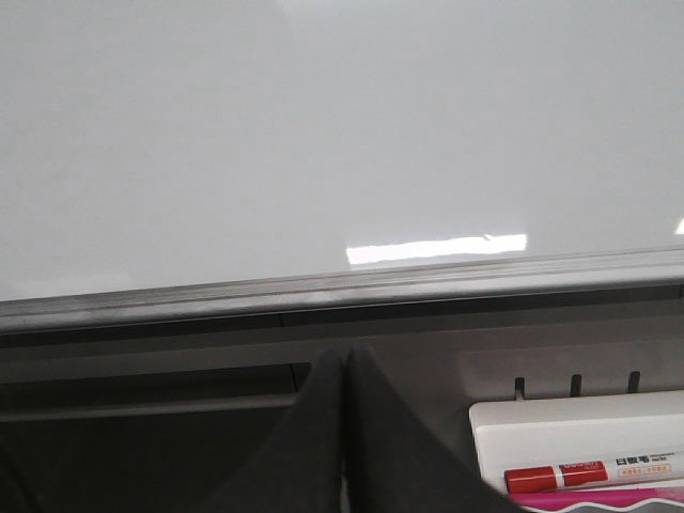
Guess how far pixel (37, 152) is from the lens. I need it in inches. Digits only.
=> 13.7
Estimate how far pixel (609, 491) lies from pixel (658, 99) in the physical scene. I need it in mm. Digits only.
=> 240
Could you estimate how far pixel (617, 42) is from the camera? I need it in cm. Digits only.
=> 29.7
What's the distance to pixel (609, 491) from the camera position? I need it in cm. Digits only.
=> 33.4
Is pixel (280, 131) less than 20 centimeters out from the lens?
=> no
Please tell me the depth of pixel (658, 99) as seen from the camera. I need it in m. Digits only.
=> 0.295
